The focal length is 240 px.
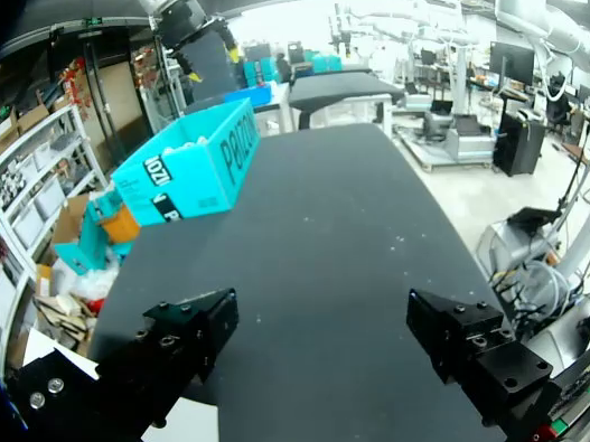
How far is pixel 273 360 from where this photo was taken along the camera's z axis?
9.66 inches

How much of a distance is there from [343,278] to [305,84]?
1.814 meters

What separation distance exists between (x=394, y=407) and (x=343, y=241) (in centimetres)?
25.6

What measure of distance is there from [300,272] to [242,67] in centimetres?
189.1

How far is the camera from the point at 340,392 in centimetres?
20.2

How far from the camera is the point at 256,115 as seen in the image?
4.475ft

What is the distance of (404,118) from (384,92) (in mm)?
1744

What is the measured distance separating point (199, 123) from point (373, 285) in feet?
2.483

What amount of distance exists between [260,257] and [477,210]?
156.1 centimetres

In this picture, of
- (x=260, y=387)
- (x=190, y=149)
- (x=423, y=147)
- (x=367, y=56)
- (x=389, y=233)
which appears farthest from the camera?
(x=367, y=56)

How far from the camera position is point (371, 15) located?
941 millimetres

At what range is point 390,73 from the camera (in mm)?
3356

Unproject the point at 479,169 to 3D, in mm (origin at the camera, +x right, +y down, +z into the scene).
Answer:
(1609, -444, 1579)

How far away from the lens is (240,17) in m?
3.444

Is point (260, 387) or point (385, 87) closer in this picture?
point (260, 387)

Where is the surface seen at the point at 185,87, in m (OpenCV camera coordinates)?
(-1.709, -1.949, 2.871)

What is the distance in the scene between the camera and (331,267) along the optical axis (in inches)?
13.13

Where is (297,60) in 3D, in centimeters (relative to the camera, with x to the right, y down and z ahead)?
(-4.1, -329.5, 409.6)

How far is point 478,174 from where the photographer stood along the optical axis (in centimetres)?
154.3

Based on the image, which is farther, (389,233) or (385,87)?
(385,87)

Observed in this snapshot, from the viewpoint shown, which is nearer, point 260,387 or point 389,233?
point 260,387

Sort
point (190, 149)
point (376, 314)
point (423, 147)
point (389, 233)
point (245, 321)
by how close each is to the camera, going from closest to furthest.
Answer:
point (376, 314), point (245, 321), point (389, 233), point (190, 149), point (423, 147)

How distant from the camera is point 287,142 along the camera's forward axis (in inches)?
28.30
